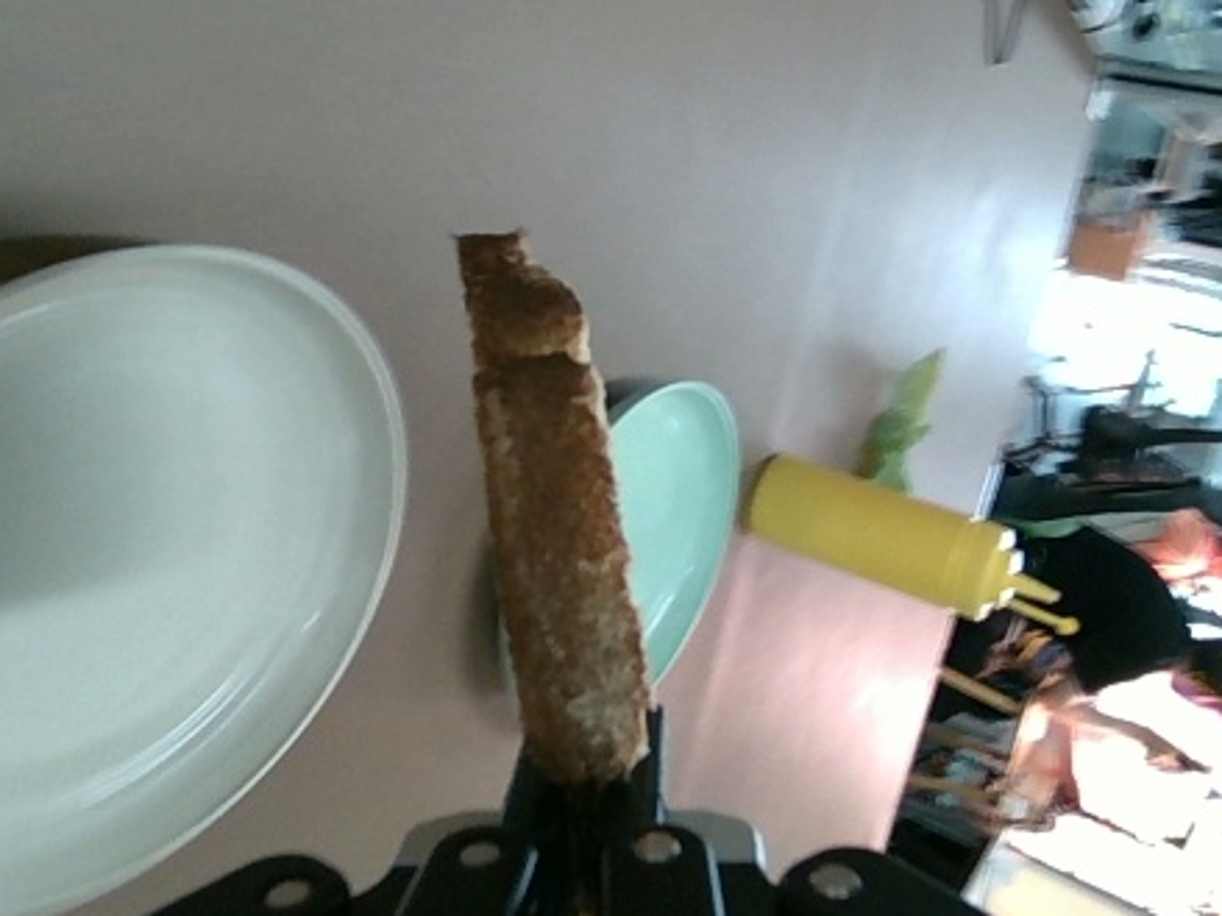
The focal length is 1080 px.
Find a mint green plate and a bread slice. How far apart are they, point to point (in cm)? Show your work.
Mint green plate: at (672, 430), depth ~ 59.2 cm
Bread slice: at (574, 627), depth ~ 13.1 cm
Gap in the image plane ~ 1.6 cm
Depth gap = 59.2 - 13.1 = 46.1 cm
Total distance = sqrt(gap in the image plane**2 + depth gap**2) = sqrt(1.6**2 + 46.1**2) = 46.1 cm
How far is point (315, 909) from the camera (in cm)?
10.7
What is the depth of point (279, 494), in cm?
36.2
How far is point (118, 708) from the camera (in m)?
0.326
